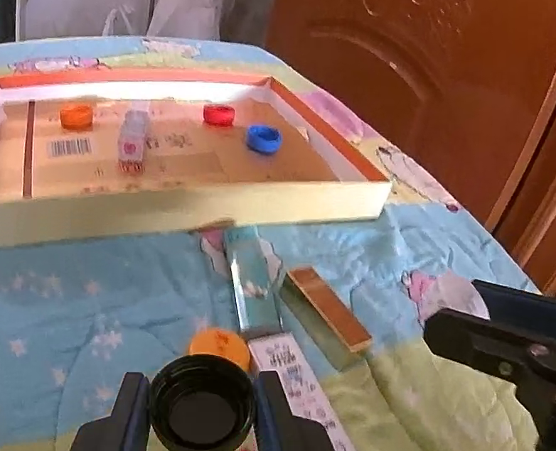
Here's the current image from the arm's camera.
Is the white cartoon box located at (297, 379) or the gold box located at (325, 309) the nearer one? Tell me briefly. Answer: Going with the white cartoon box.
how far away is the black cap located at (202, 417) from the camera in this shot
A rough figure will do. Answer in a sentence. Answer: I'd say 0.11 meters.
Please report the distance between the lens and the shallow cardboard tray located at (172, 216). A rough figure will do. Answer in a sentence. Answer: The camera is 0.26 meters from the shallow cardboard tray located at (172, 216).
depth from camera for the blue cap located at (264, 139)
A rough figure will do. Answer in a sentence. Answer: It's about 0.39 meters away.
